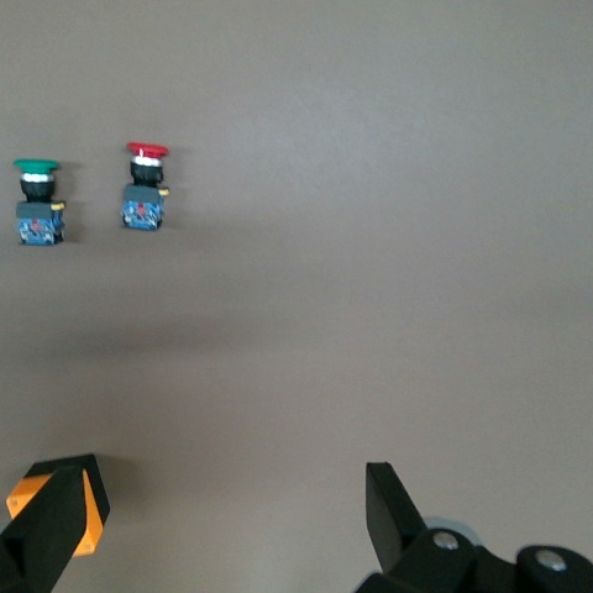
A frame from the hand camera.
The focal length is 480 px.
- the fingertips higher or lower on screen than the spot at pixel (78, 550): higher
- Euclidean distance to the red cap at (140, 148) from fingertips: 348 mm
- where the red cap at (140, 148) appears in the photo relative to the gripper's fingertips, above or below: above
